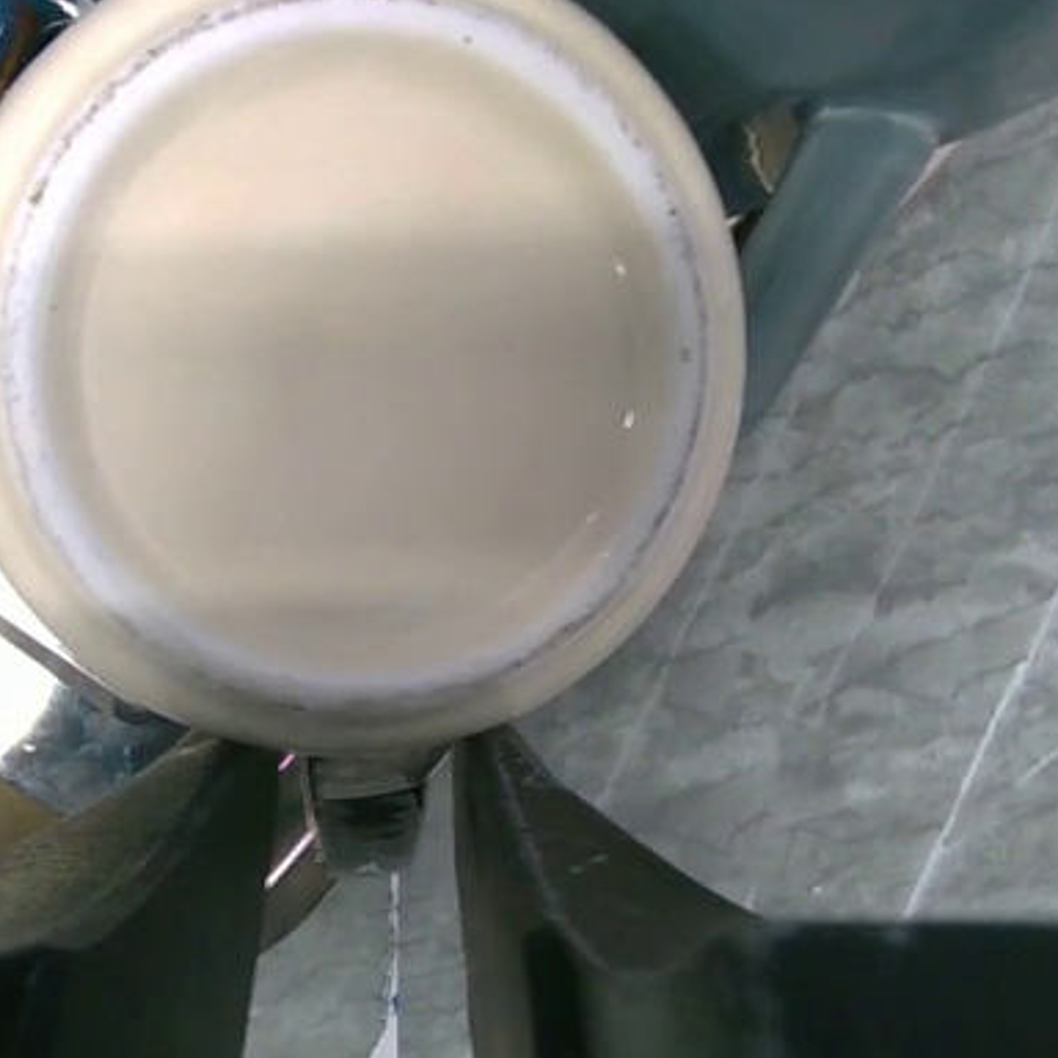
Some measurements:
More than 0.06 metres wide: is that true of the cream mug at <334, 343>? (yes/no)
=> yes
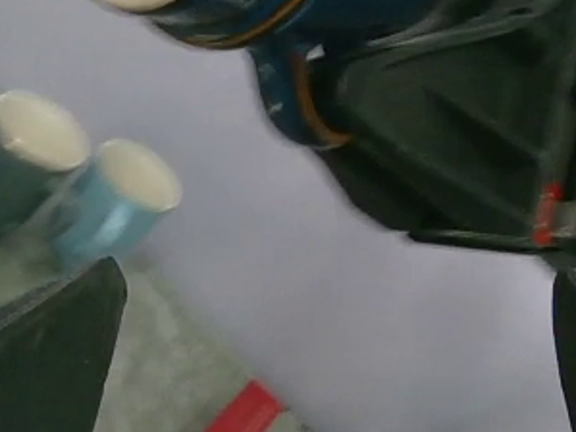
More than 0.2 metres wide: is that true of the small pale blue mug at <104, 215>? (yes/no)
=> no
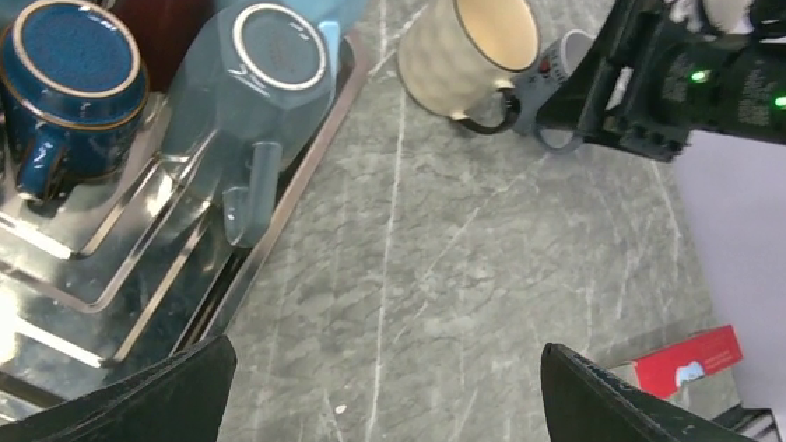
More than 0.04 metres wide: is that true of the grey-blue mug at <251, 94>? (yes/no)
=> yes
